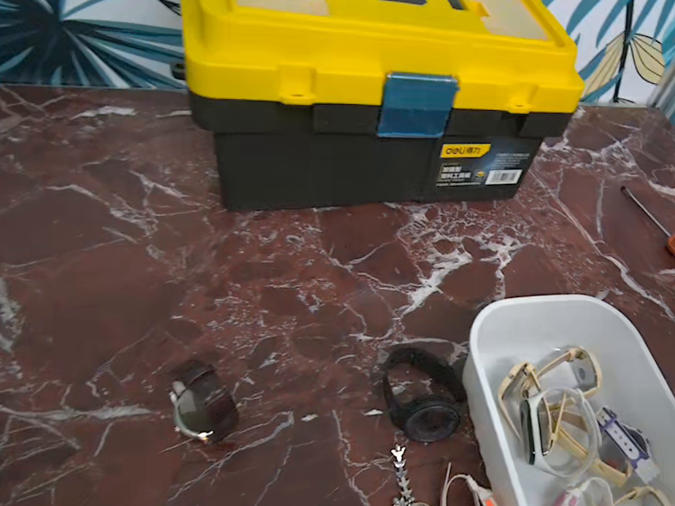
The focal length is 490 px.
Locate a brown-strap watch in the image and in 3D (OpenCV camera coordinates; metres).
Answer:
[202, 402], at (-0.079, 0.088, 0.324)

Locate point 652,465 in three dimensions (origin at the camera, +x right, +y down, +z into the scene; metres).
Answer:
(0.249, 0.159, 0.336)

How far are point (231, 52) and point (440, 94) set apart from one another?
0.167m

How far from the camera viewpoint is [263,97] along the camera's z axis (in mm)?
407

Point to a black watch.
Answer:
[425, 394]

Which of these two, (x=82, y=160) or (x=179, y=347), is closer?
(x=179, y=347)

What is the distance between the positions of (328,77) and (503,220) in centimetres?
26.3

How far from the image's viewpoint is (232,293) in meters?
0.454

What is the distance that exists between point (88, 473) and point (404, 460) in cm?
20.9

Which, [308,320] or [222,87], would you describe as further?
[308,320]

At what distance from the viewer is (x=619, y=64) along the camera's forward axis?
0.754 meters

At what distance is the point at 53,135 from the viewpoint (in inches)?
21.81

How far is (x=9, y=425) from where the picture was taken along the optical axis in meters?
0.372

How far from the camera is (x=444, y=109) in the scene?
43.9 centimetres

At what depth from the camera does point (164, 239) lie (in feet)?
1.590

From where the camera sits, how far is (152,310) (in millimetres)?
437

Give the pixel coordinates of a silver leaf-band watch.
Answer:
(412, 501)

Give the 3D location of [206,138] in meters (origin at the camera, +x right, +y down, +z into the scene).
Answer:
(-0.130, -0.112, 0.578)

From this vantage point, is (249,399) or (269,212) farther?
(269,212)

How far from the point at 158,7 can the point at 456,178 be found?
357mm
